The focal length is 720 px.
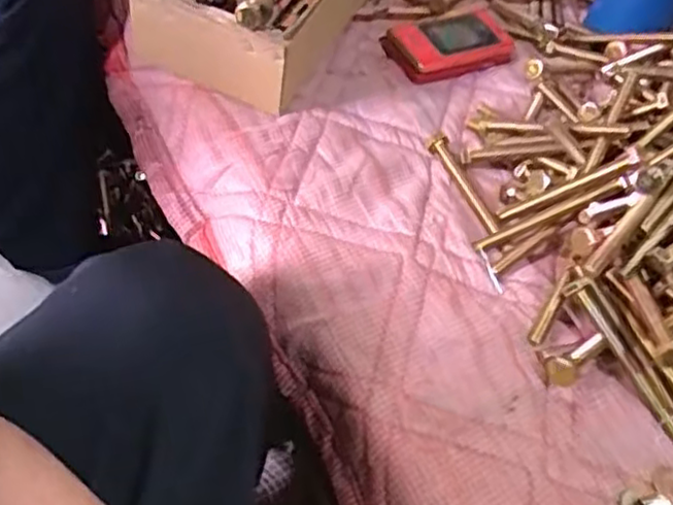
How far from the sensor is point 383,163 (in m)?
0.52

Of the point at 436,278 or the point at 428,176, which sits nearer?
the point at 436,278

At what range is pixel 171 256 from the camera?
35.6cm

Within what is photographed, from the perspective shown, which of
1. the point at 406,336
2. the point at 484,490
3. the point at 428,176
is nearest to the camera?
the point at 484,490

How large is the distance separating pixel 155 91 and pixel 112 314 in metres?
0.27

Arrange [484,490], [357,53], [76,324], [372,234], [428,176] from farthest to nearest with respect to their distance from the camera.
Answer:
[357,53] > [428,176] > [372,234] > [484,490] > [76,324]

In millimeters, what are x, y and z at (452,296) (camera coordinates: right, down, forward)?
(72, 27, 457)

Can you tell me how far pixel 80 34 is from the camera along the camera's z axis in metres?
0.57

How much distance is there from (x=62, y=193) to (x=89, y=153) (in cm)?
5.9

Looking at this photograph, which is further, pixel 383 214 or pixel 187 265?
pixel 383 214

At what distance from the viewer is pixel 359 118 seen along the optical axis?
545mm

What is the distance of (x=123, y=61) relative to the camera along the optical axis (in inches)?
22.95

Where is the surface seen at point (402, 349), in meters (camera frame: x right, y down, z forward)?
(0.038, 0.056, 0.427)

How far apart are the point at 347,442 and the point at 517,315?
134 mm

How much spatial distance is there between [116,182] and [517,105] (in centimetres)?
58.5

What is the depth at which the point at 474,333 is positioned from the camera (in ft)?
1.44

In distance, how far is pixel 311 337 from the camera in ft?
1.42

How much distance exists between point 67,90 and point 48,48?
0.05 meters

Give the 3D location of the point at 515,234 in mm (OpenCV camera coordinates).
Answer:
(119, -12, 490)

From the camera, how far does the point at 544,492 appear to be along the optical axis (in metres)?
0.40

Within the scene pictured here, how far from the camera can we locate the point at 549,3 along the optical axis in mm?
700

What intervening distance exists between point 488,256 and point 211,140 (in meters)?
0.20

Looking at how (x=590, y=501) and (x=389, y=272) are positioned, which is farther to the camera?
(x=389, y=272)
